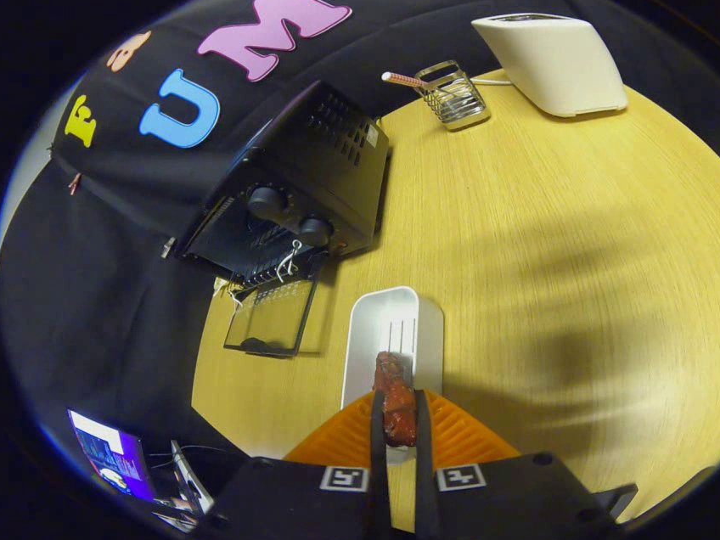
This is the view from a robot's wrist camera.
| true distance the spot at pixel x=537, y=178 to the spot at pixel x=226, y=316 (centimeters) | 69.9 |
| true distance the spot at pixel x=222, y=277 to the spot at pixel x=537, y=434 (centimeters) | 52.5 |
| the spot at pixel x=165, y=301 ↔ the spot at pixel x=224, y=158 distance (centimeters) | 68.6 |
| distance from camera to the spot at pixel x=537, y=434 (centimeters) | 12.3 |
| the spot at pixel x=224, y=158 camera depth (centimeters) | 77.7 |
